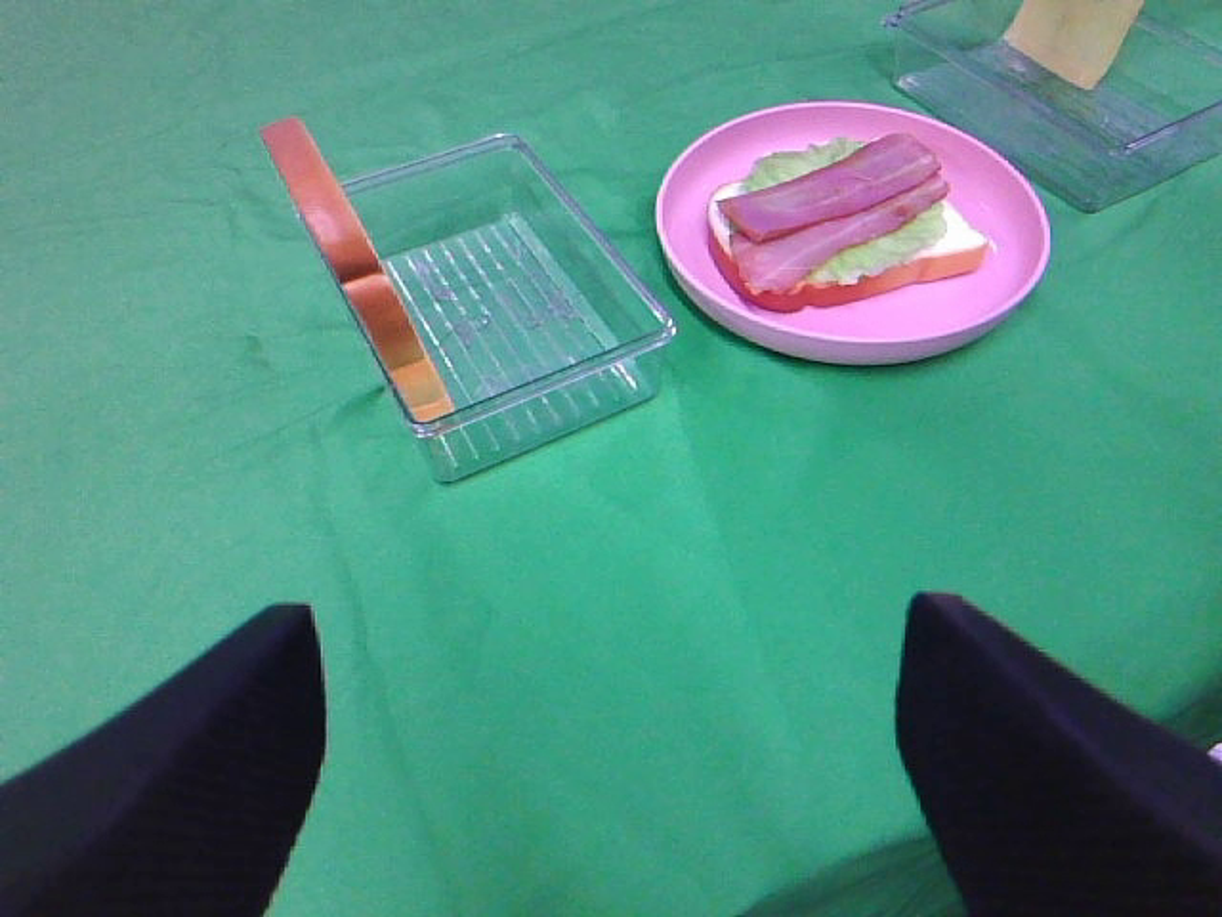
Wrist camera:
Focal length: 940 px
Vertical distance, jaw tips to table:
24.2 centimetres
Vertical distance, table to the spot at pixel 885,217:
4.1 centimetres
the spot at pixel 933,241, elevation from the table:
2.9 centimetres
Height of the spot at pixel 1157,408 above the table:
0.0 centimetres
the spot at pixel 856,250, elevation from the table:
3.0 centimetres
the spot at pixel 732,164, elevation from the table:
1.7 centimetres
